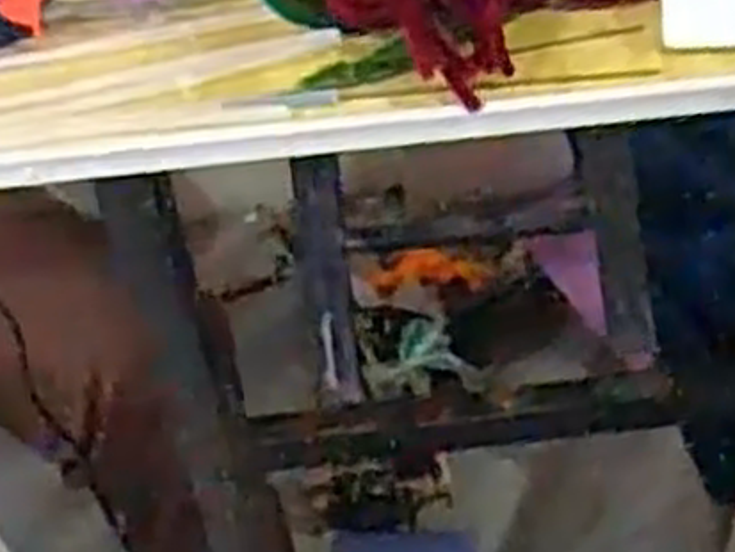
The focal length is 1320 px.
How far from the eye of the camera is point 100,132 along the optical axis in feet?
1.995

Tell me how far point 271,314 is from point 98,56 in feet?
1.220

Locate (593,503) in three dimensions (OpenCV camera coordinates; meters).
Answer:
(0.218, 0.218, 1.257)

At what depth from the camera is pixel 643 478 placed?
4.111ft

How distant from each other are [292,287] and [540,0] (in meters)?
0.422

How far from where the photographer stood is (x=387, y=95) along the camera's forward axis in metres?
0.591

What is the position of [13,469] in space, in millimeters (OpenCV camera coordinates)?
(-352, 192, 1345)

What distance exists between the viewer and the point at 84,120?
61.4 centimetres

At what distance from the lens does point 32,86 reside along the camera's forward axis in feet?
2.109

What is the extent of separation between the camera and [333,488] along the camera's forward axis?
4.199 feet

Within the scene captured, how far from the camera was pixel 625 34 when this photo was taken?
620 millimetres

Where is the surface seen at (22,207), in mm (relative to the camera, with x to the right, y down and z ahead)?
(-231, -46, 904)

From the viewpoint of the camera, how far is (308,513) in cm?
127.5

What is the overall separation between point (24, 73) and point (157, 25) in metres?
0.070

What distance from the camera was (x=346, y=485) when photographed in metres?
1.282
